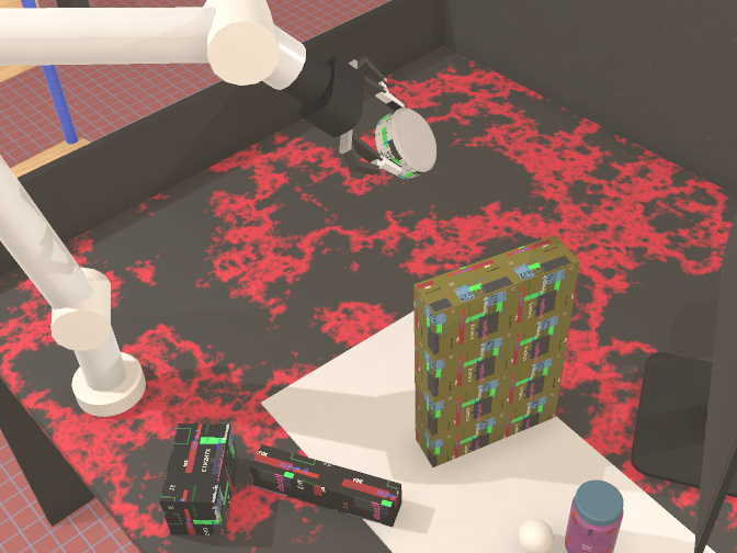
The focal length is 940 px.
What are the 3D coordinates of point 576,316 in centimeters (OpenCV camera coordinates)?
(32.1, 6.2, 144.5)

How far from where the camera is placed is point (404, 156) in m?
1.14

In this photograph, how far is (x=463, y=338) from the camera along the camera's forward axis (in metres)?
1.10

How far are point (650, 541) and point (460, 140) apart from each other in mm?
875

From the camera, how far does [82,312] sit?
1.21 meters

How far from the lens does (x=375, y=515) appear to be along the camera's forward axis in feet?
3.89

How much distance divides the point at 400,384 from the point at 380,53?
0.83m

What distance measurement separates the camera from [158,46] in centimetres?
97.4

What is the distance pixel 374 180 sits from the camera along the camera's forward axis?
1709mm

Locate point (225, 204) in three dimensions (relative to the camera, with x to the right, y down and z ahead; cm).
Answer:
(-25.6, -12.8, 167.6)

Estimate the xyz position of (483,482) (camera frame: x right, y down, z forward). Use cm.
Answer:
(15.1, 27.1, 123.4)

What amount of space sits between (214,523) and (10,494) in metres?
1.05

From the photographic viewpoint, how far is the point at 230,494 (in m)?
1.23

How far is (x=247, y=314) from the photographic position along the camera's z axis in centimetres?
147.8

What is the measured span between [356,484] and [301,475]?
0.241 feet

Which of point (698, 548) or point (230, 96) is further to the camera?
point (230, 96)

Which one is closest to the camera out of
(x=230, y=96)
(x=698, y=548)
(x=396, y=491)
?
(x=698, y=548)

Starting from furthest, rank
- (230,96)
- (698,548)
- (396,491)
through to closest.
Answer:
(230,96), (396,491), (698,548)

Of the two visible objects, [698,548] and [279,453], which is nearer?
[698,548]

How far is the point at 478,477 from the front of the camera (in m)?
1.24

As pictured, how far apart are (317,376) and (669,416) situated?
50.0 centimetres

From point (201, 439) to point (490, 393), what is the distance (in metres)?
0.38
